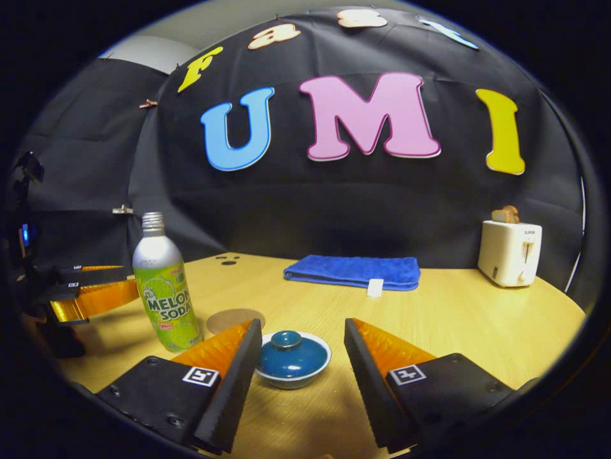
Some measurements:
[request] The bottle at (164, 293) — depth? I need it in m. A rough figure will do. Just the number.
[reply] 0.17
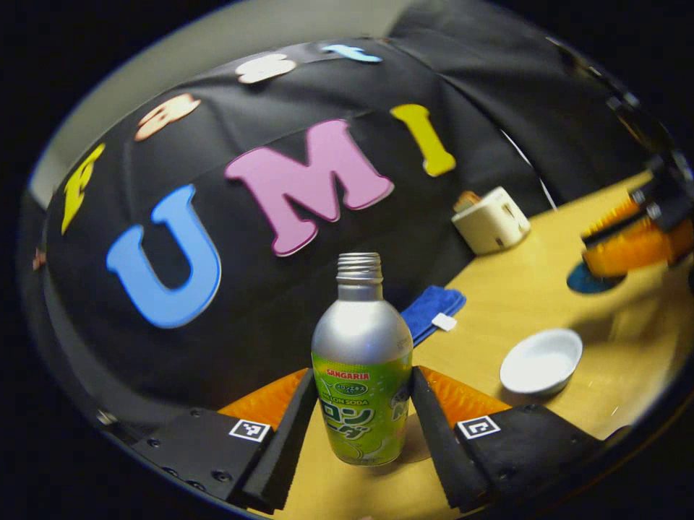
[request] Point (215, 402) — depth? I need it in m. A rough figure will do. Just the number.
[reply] 0.44
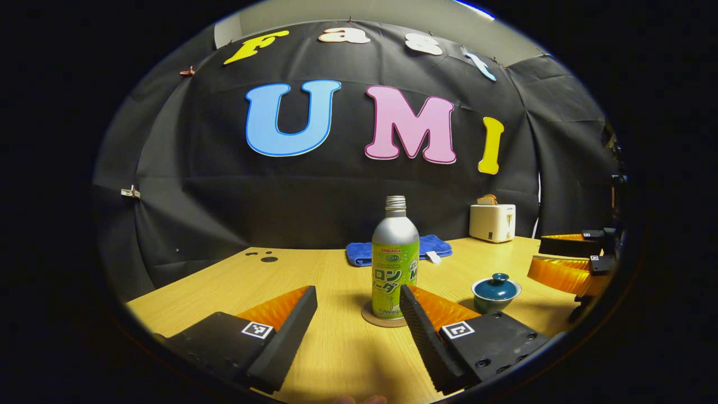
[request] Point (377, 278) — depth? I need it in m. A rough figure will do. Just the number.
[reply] 0.22
